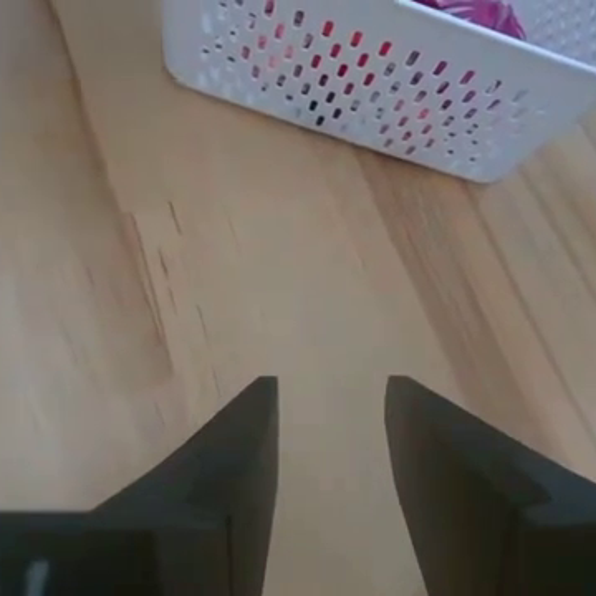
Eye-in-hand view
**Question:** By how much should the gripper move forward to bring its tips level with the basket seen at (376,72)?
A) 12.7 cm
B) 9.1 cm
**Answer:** A)

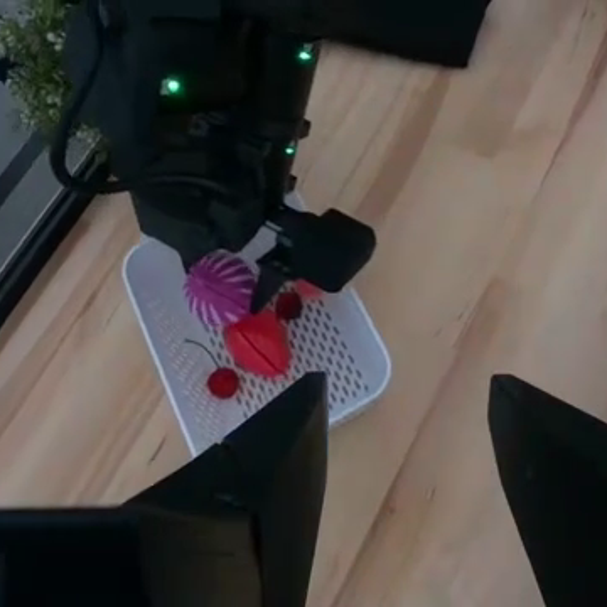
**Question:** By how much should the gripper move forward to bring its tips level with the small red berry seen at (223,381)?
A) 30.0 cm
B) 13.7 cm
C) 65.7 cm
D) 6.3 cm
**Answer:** A)

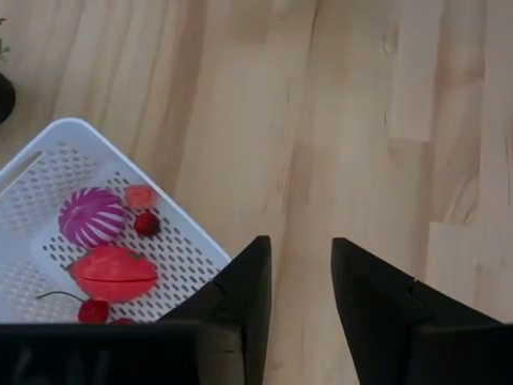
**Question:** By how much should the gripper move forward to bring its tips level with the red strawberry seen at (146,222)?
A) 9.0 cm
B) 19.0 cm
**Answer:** B)

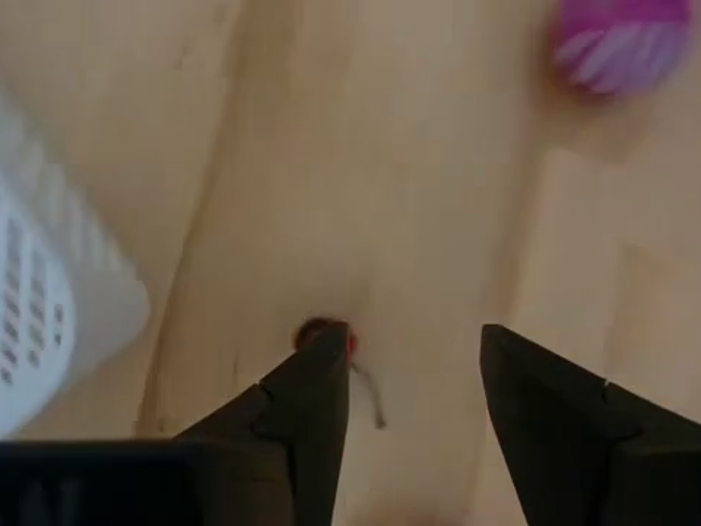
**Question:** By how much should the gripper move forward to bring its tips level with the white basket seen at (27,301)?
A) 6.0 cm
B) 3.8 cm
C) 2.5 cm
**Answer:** A)

